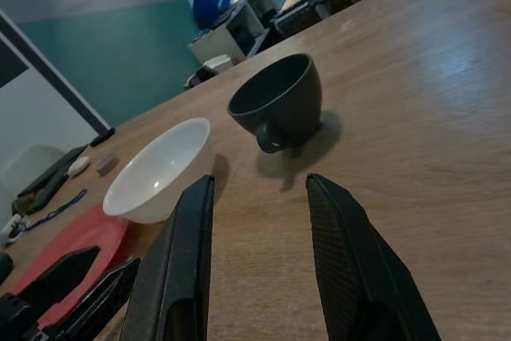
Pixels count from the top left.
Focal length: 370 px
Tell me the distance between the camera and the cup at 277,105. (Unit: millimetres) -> 317 mm
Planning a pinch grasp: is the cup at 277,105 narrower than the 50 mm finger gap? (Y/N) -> N
